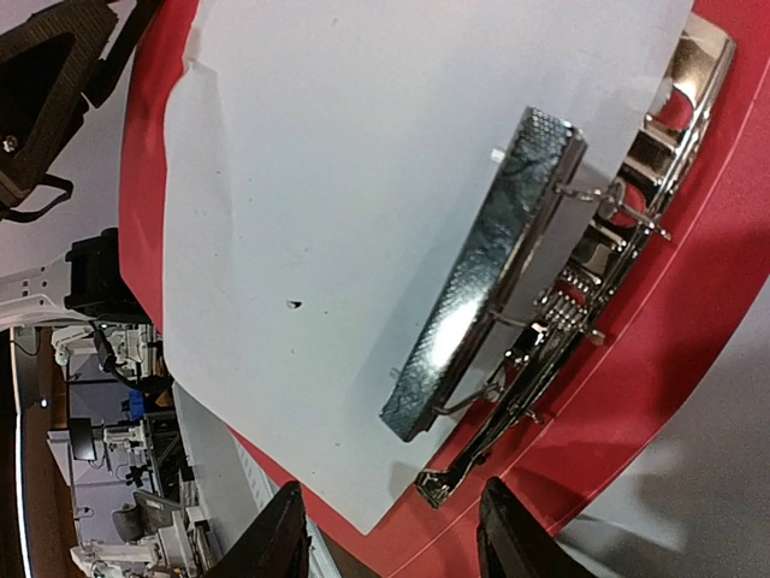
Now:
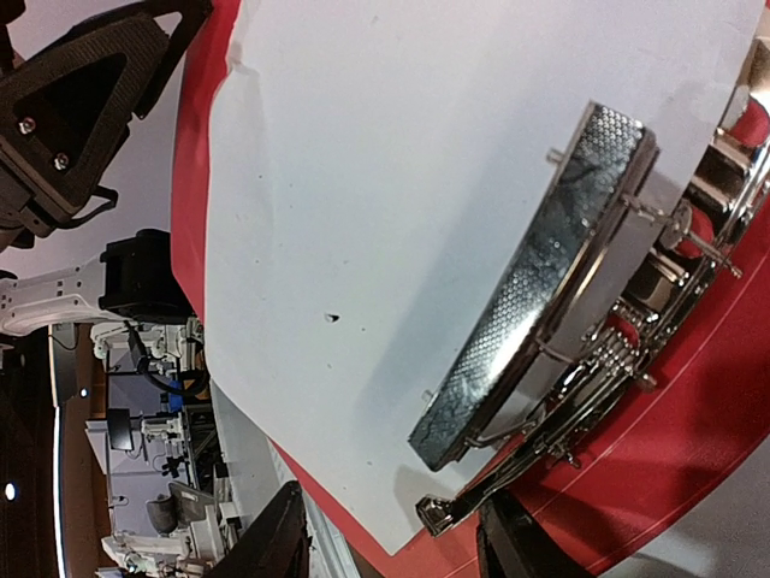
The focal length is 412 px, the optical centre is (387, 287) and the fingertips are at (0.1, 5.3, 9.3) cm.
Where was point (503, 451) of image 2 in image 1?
[469, 414]
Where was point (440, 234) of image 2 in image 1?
[401, 219]
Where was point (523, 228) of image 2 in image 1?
[475, 213]
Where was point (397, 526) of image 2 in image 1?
[370, 505]
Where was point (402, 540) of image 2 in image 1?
[376, 517]
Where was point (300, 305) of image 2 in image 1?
[261, 295]
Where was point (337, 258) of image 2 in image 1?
[298, 247]
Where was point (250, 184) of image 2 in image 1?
[208, 180]
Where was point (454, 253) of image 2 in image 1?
[413, 236]
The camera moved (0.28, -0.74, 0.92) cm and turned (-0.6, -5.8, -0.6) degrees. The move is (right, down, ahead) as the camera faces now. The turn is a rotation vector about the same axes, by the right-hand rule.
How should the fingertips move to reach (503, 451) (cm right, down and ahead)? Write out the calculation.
Same point in image 1: (469, 414)
Lens distortion: too large to triangulate
Estimated depth ≈ 8.9 cm
Right of the camera ≈ 2.7 cm
Down from the camera ≈ 3.9 cm
Offset = (right, down, depth) − fingertips = (2.7, 3.9, 8.9) − (0.1, 5.3, 9.3) = (2.6, -1.4, -0.4) cm
If I closed now, would that point be between the fingertips? maybe
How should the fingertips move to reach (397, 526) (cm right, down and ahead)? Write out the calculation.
Same point in image 1: (370, 505)
Lens distortion: too large to triangulate
Estimated depth ≈ 12.6 cm
Right of the camera ≈ 0.4 cm
Down from the camera ≈ 8.3 cm
Offset = (right, down, depth) − fingertips = (0.4, 8.3, 12.6) − (0.1, 5.3, 9.3) = (0.3, 3.0, 3.3) cm
If I closed now, would that point be between the fingertips? no
